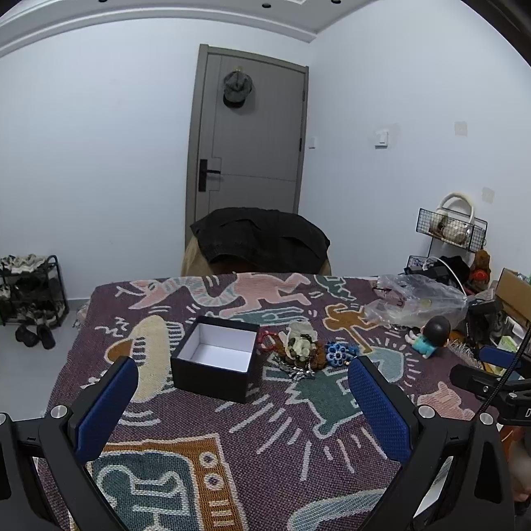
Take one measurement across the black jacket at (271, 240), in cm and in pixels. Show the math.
Real size ≈ 48.2 cm
Edges: (193, 233), (328, 246)
Size in the image = √((328 − 193)² + (246 − 233)²) = 136 px
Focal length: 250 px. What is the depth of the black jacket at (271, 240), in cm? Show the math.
Distance from the camera = focal length × real size / size in the image = 250 × 48.2 / 136 = 88.6 cm
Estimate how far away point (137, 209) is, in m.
1.610
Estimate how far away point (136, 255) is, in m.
1.746
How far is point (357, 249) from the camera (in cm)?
133.1
